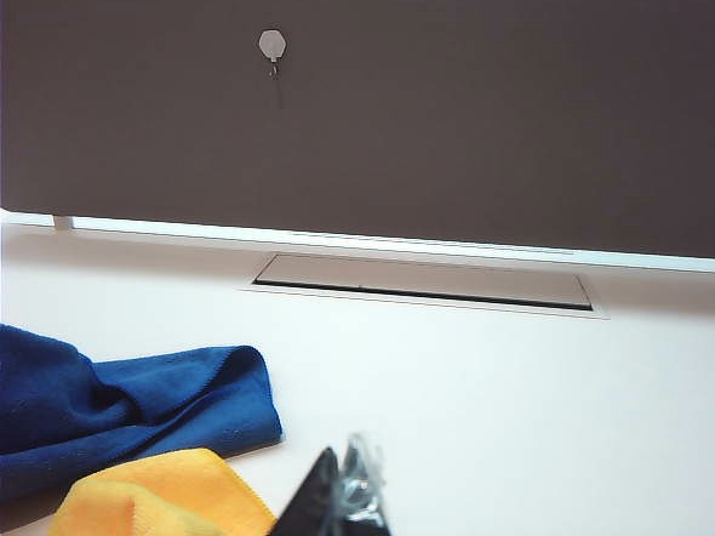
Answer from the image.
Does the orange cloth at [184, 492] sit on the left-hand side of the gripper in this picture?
yes
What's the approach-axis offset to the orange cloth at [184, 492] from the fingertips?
12.5 centimetres
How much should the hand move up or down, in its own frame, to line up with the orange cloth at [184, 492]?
down: 19.7 centimetres
